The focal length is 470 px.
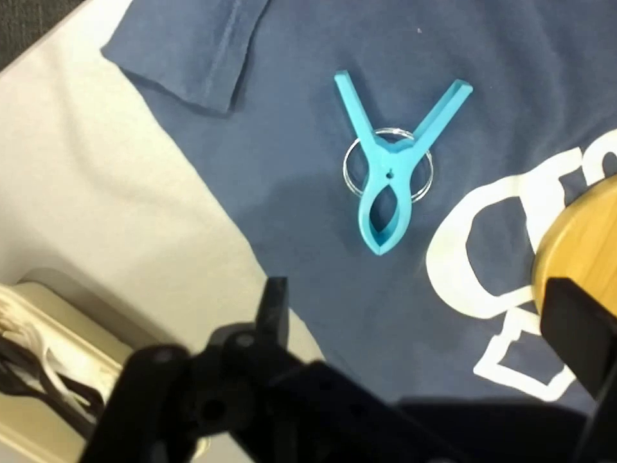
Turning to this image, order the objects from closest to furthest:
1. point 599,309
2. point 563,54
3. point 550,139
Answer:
point 599,309 → point 563,54 → point 550,139

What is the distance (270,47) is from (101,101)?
122mm

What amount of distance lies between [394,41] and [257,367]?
0.24 m

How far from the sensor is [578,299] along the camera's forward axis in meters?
0.14

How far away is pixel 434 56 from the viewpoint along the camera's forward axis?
0.943ft

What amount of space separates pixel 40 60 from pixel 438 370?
1.246ft

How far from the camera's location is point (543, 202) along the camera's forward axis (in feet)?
1.06

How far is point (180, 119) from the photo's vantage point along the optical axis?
31.9 cm

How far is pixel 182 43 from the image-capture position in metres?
0.27

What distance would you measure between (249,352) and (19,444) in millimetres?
424

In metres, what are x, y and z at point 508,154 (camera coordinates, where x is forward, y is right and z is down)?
(0.311, 0.134, -0.051)

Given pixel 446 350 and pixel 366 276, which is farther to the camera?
pixel 446 350

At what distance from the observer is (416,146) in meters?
0.29

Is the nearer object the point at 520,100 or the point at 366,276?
the point at 520,100

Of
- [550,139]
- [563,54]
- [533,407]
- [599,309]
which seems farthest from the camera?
[550,139]

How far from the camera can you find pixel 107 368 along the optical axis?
36.7 cm

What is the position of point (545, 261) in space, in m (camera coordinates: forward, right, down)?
(0.335, 0.171, 0.022)

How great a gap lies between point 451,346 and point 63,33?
1.190ft

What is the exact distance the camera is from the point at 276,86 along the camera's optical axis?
30.2 centimetres

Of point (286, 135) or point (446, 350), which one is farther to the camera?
point (446, 350)

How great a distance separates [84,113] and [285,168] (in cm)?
14.1

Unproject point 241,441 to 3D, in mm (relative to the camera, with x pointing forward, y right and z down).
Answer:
(114, -16, 51)

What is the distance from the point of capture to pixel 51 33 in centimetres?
30.3
